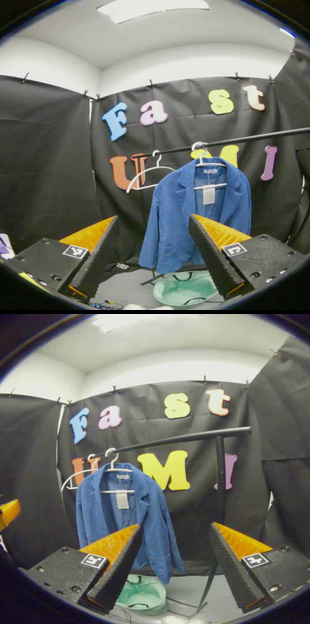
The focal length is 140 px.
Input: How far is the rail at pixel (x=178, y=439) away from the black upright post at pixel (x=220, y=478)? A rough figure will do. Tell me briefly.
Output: I get 14 centimetres.
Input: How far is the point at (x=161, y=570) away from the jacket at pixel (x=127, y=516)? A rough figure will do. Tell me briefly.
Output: I get 35 centimetres.
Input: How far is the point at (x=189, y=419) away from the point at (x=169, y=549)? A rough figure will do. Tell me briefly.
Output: I get 97 centimetres.
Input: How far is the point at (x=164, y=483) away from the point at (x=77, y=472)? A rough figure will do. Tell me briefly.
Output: I get 80 centimetres.
